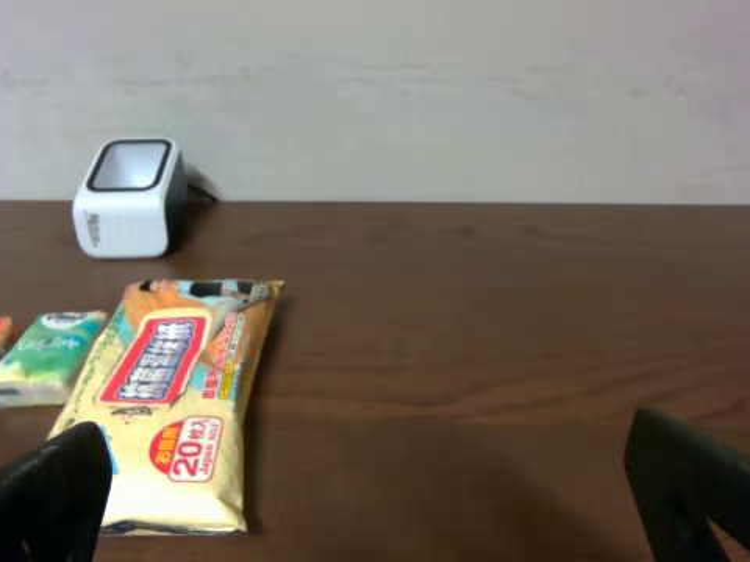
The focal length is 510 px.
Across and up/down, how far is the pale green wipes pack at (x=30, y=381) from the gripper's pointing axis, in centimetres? The gripper should go 20.5 cm to the left and 11.7 cm down.
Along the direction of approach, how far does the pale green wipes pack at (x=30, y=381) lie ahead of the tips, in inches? 7.3 in more.
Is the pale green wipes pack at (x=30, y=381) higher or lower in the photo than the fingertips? In the photo, the pale green wipes pack at (x=30, y=381) appears higher than the fingertips.
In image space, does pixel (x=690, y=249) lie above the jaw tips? Yes.
